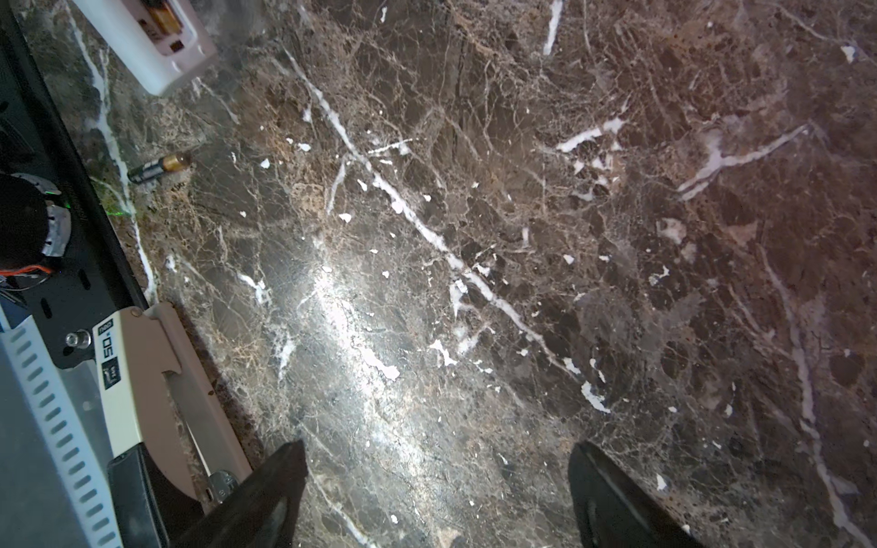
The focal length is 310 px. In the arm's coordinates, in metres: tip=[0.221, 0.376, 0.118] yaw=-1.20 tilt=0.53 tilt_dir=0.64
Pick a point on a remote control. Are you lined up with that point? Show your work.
Remote control: pixel (142, 47)
Where the gripper would land: (457, 376)
Gap right in the image ≈ -0.165 m
Gap up in the image ≈ 0.175 m
Image right, in the arm's axes = (cos(yaw), sin(yaw)) = (cos(-1.20), sin(-1.20)) = (0.362, -0.932)
Image up, in the arm's axes = (-sin(yaw), cos(yaw)) = (0.932, 0.362)
Move = gap right × image right + gap up × image up = -0.165 × (0.362, -0.932) + 0.175 × (0.932, 0.362) = (0.103, 0.217) m
Goal = tip + move = (0.221, 0.376) + (0.103, 0.217) = (0.324, 0.593) m
Length of the move = √(0.103² + 0.217²) = 0.240 m
Lined up (within 0.02 m)? 0.240 ≥ 0.02, so no
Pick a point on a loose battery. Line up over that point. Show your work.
Loose battery: pixel (159, 167)
Where the gripper would land: (457, 376)
Gap right in the image ≈ -0.219 m
Gap up in the image ≈ 0.138 m
Image right, in the arm's axes = (cos(yaw), sin(yaw)) = (cos(-1.20), sin(-1.20)) = (0.362, -0.932)
Image up, in the arm's axes = (-sin(yaw), cos(yaw)) = (0.932, 0.362)
Move = gap right × image right + gap up × image up = -0.219 × (0.362, -0.932) + 0.138 × (0.932, 0.362) = (0.049, 0.254) m
Goal = tip + move = (0.221, 0.376) + (0.049, 0.254) = (0.270, 0.630) m
Length of the move = √(0.049² + 0.254²) = 0.259 m
Already lined up (within 0.02 m)? 0.259 ≥ 0.02, so no
